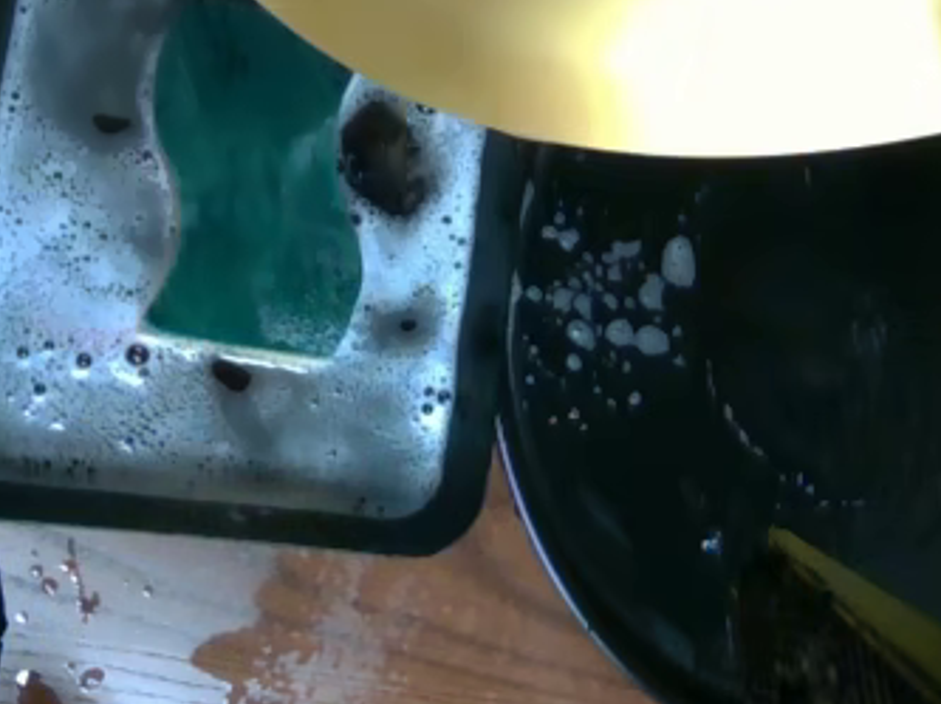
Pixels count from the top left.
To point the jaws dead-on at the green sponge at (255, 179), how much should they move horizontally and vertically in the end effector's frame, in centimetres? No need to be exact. Left: 4 cm, then down: 4 cm.
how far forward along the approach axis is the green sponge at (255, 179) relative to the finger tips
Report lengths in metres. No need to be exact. 0.22 m.
